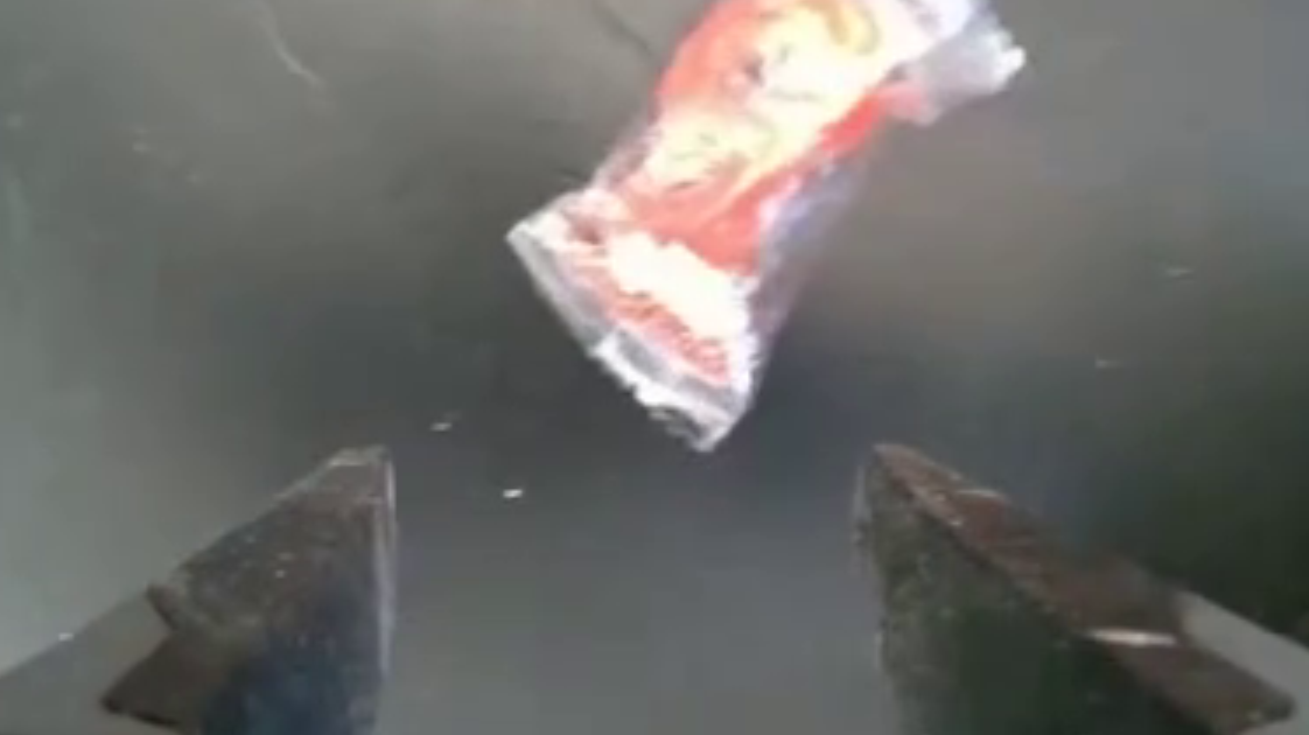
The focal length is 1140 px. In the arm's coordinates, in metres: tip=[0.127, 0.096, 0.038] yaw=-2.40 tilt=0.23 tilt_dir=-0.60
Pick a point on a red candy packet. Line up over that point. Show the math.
Red candy packet: pixel (852, 43)
Where the gripper would land: (629, 395)
Error right in the picture ≈ 0.026 m
Error up in the picture ≈ 0.046 m
Picture right, in the arm's axes = (cos(yaw), sin(yaw)) = (cos(-2.40), sin(-2.40)) = (-0.737, -0.675)
Picture up, in the arm's axes = (-sin(yaw), cos(yaw)) = (0.675, -0.737)
Move = error right × picture right + error up × picture up = 0.026 × (-0.737, -0.675) + 0.046 × (0.675, -0.737) = (0.012, -0.051) m
Goal = tip + move = (0.127, 0.096) + (0.012, -0.051) = (0.139, 0.045) m
Length of the move = √(0.012² + (-0.051)²) = 0.052 m
Lined up to begin with (within 0.02 m)? 0.052 ≥ 0.02, so no
